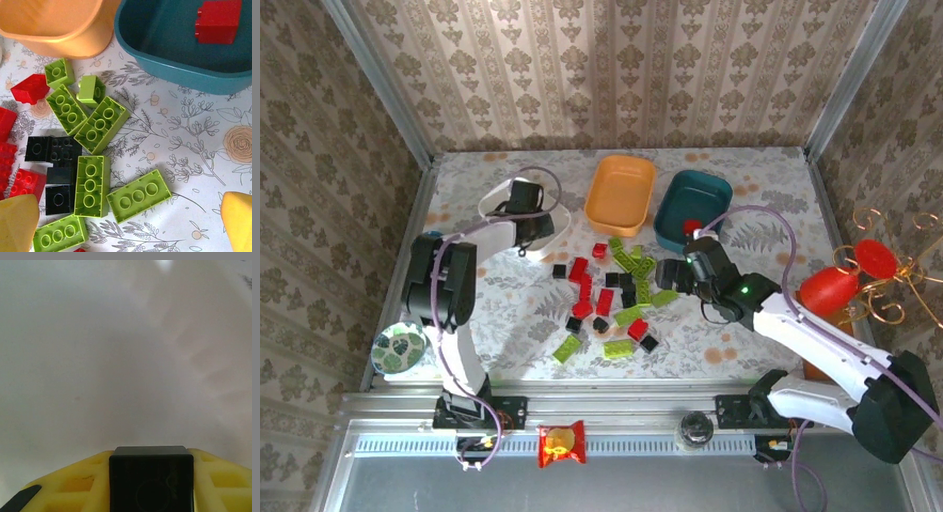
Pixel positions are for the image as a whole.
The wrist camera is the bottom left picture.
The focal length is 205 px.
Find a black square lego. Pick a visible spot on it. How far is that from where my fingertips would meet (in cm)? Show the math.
Where the fingertips would meet: at (152, 461), depth ≈ 9.4 cm
Black square lego: at (151, 478), depth ≈ 7.6 cm
Forward = object depth - fingertip depth = 7.6 - 9.4 = -1.8 cm
Right of the fingertips ≈ 0.0 cm
Down from the fingertips ≈ 0.0 cm
Distance = √(forward² + right² + down²) = √((-1.8)² + 0.0² + 0.0²) = 1.8 cm
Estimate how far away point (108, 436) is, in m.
0.12
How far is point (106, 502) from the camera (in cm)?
6.6
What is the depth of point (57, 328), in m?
0.13
